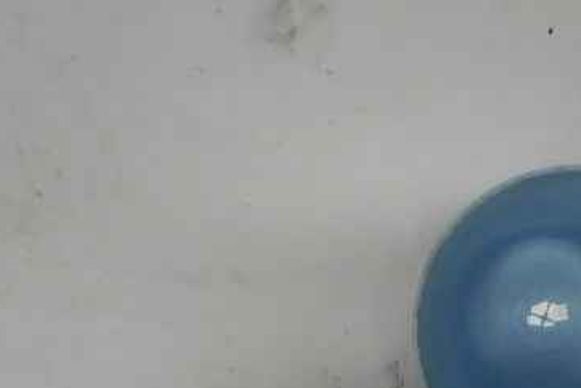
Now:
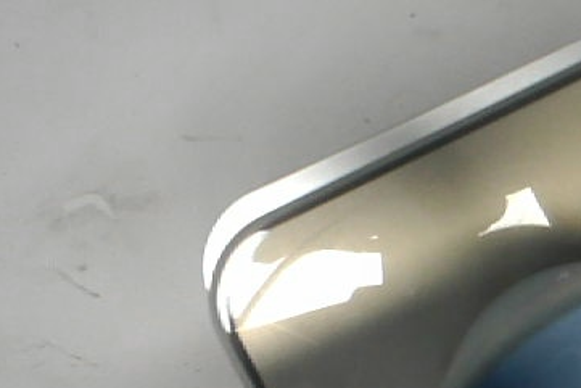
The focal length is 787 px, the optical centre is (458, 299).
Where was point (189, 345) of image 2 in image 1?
out of view
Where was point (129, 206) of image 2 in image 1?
out of view
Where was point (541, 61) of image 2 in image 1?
out of view
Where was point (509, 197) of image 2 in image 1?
out of view
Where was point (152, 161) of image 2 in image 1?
out of view
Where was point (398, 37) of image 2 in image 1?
out of view
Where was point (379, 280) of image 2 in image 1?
out of view
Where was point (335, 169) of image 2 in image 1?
out of view
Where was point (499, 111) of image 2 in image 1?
out of view
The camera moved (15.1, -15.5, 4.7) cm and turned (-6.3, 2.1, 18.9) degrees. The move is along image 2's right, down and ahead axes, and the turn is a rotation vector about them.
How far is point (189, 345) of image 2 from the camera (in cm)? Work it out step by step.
Same point in image 1: out of view, so can't triangulate
Depth by eye ≈ 20.7 cm
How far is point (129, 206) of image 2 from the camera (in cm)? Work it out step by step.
Same point in image 1: out of view, so can't triangulate
Depth by eye ≈ 20.3 cm
